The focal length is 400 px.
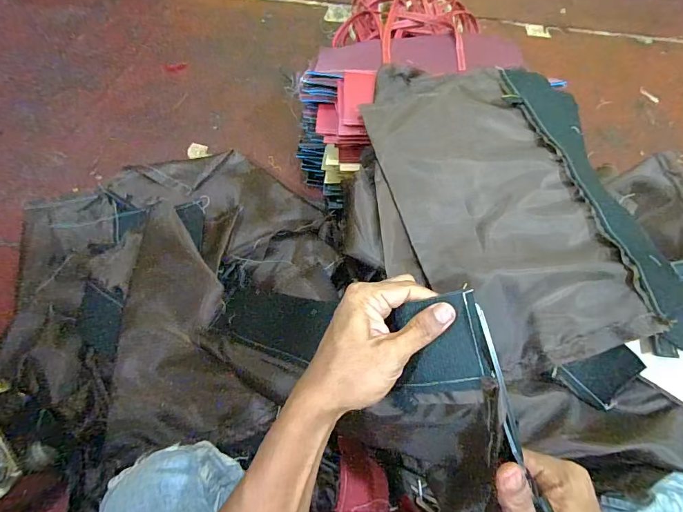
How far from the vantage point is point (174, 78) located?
1085 millimetres

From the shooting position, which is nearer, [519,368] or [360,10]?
[519,368]

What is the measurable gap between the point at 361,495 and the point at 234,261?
0.36 m

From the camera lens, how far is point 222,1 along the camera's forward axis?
1315 mm

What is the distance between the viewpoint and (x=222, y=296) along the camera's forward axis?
1.911 ft

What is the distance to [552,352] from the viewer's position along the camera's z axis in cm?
47.4

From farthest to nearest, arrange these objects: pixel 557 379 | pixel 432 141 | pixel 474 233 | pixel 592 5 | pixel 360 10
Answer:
pixel 592 5, pixel 360 10, pixel 432 141, pixel 474 233, pixel 557 379

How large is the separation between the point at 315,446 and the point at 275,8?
141.7cm

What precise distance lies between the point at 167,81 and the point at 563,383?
1.12 m

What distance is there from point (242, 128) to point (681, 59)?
139.0cm

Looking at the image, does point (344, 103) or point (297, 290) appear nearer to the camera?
point (297, 290)

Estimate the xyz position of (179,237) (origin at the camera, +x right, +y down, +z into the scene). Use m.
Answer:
(-0.264, -0.031, 0.669)

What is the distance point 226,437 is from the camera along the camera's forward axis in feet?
1.55

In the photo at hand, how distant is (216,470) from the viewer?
36.0 centimetres

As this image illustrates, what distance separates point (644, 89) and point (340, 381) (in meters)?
1.34

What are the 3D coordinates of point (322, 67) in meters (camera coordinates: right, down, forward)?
(-0.037, -0.377, 0.807)

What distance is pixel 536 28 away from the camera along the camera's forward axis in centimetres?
131.9

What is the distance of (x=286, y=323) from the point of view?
1.768 ft

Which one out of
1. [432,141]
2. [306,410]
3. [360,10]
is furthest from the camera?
[360,10]

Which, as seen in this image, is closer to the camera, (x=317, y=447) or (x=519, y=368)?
(x=317, y=447)

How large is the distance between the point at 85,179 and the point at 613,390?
98.5 cm

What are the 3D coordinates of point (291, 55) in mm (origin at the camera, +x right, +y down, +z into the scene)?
(-144, -585, 1176)

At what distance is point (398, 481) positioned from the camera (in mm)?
538
